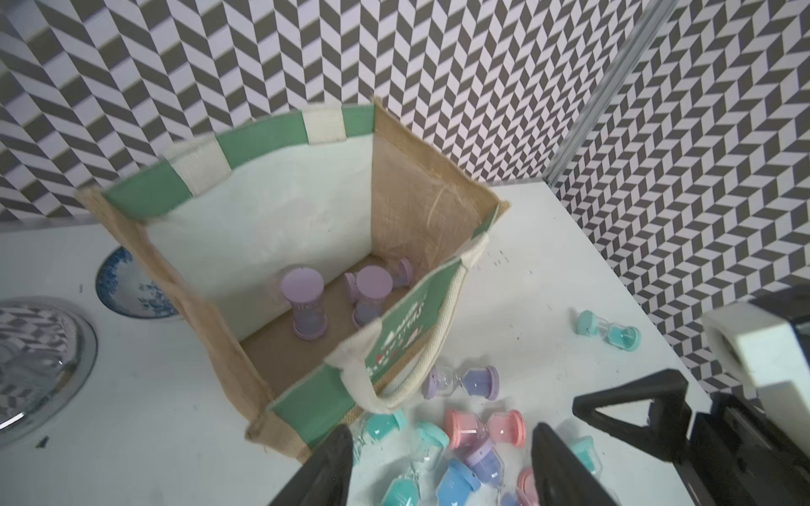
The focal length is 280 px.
Laterally, the small lilac hourglass seen at <302, 283> lies away from the gripper tips by 13 cm left.
The axial distance from the jaws to the canvas bag seen at <319, 188> is 27 cm.
You point straight at the canvas bag seen at <319, 188> after moving 12 cm left and 1 cm up.
Ignoring sideways offset, the small lilac hourglass seen at <302, 283> is ahead of the fingertips along the gripper's pointing direction by 22 cm.
